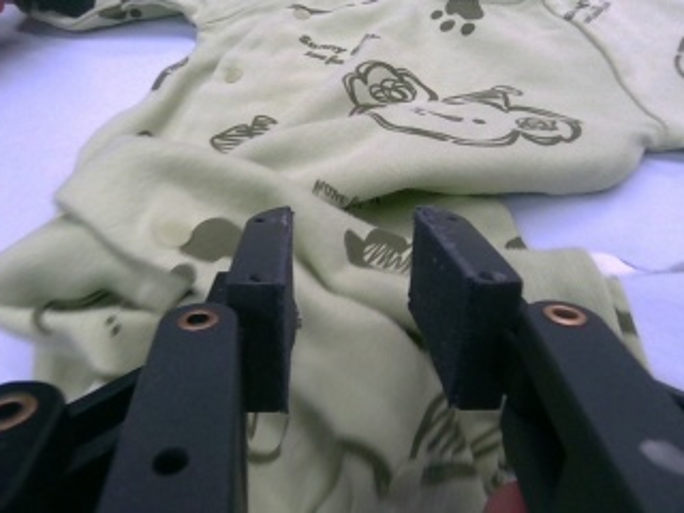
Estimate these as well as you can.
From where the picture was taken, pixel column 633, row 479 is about 47 millimeters away.
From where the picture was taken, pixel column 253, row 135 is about 200 millimeters away.
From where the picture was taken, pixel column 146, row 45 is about 270 millimeters away.
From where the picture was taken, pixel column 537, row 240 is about 163 millimeters away.
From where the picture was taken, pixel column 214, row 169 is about 131 millimeters away.
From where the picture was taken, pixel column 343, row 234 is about 130 millimeters away.
